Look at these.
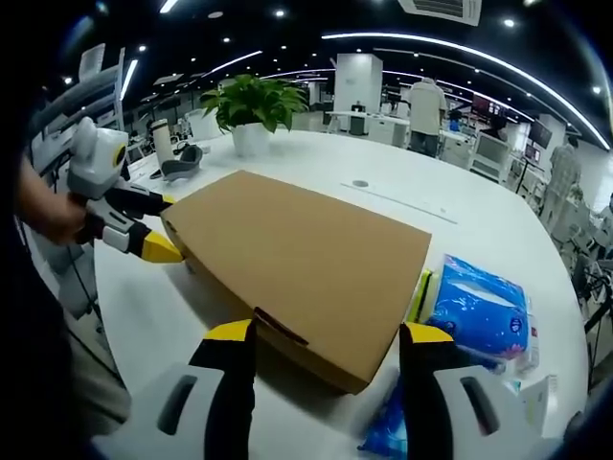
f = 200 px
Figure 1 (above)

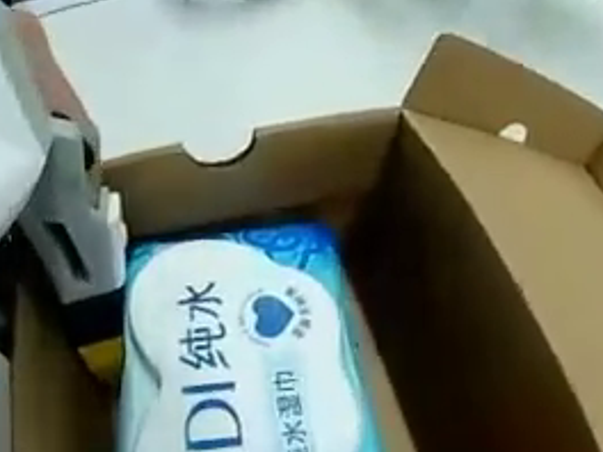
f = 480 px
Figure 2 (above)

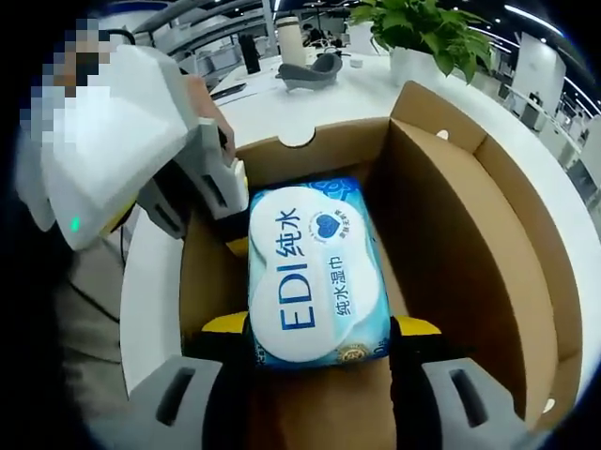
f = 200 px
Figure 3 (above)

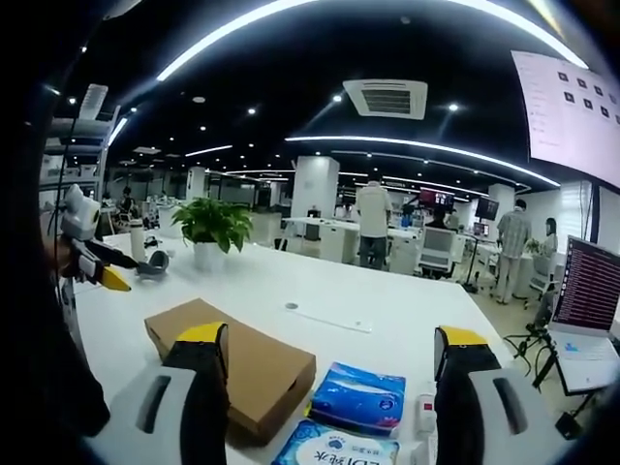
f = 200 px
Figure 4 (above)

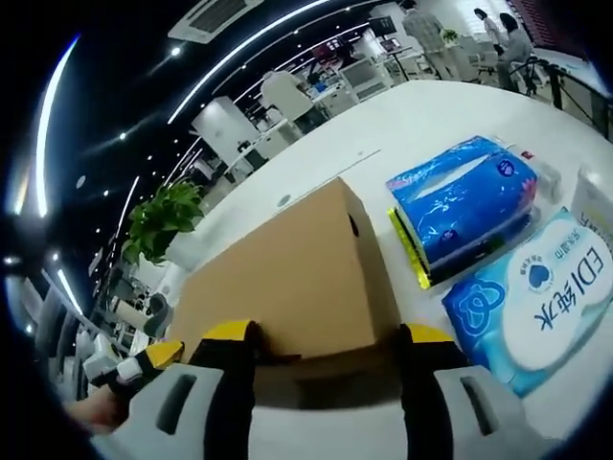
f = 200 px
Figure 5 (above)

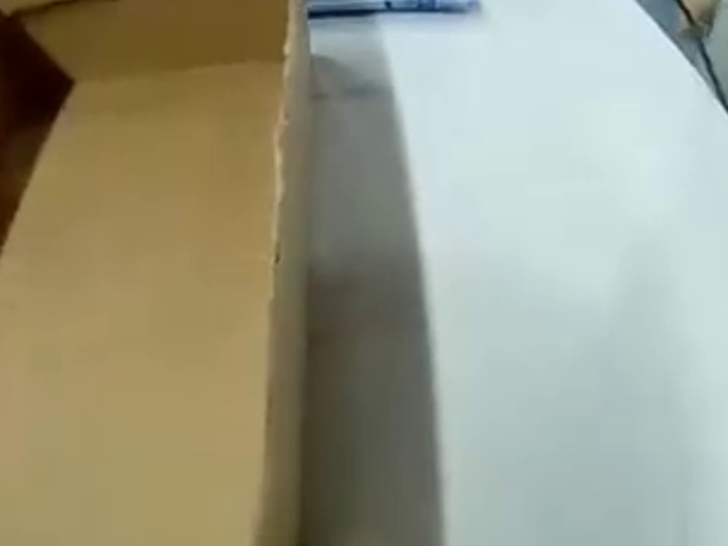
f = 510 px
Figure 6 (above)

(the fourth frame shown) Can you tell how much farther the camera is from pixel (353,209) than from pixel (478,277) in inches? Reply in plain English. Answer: Estimated 119.6 inches.
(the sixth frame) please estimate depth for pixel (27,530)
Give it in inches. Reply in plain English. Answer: Maybe 4.3 inches.
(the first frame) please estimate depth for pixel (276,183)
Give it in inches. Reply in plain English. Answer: About 9.3 inches from the camera.
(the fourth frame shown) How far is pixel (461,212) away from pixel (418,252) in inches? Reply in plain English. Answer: roughly 162.0 inches
